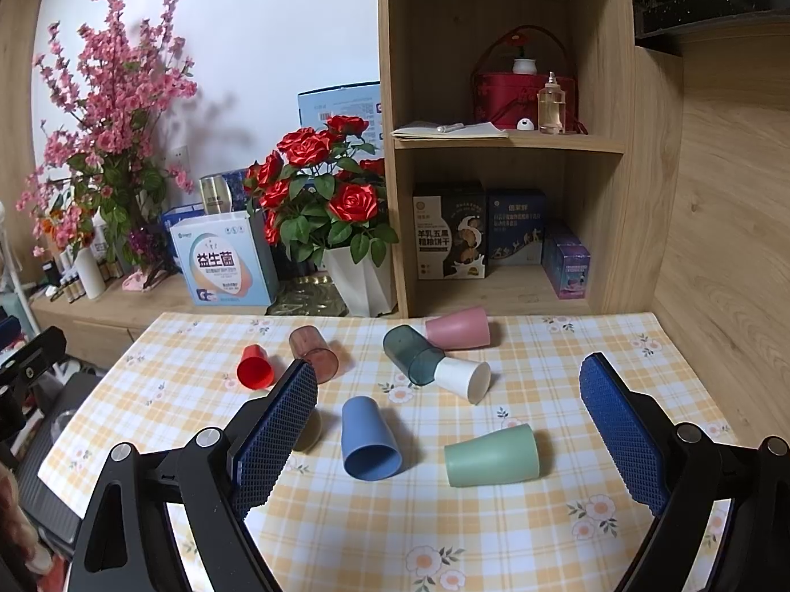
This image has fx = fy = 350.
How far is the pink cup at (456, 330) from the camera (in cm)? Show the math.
Real size ≈ 6.4 cm
Endpoints: (453, 314), (461, 349)
Apparent size = √((461 - 453)² + (349 - 314)²) = 36 px
Depth = focal length · real size / apparent size = 350 · 6.4 / 36 = 62.2 cm
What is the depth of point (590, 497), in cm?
34.5
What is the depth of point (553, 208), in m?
0.969
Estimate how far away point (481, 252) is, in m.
0.888
